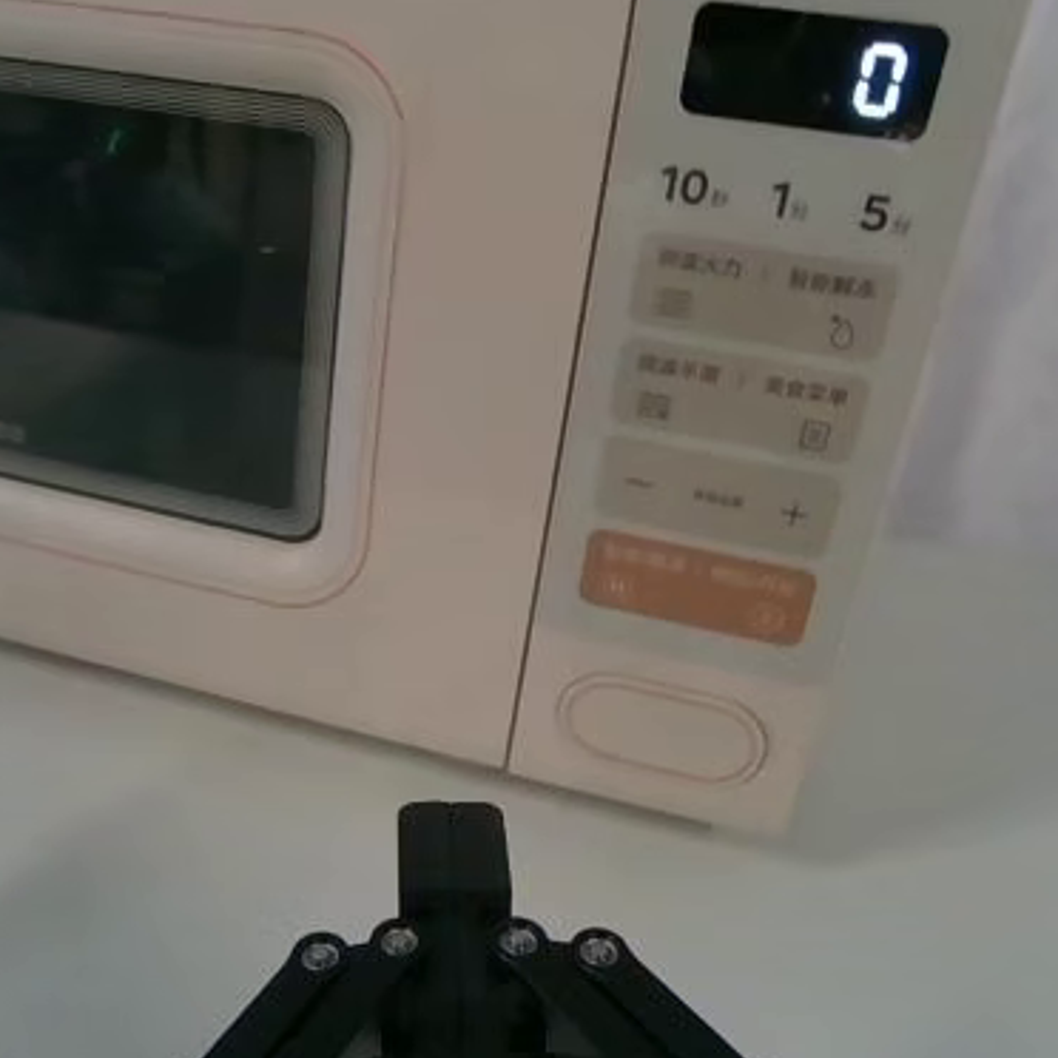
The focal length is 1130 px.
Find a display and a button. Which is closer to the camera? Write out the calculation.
Display: pixel (846, 75), depth ≈ 24.2 cm
Button: pixel (644, 723), depth ≈ 31.4 cm
Depths: 24.2 < 31.4
Answer: display
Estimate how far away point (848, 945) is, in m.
0.30
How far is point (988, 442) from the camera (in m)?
0.59
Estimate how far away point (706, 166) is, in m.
0.26
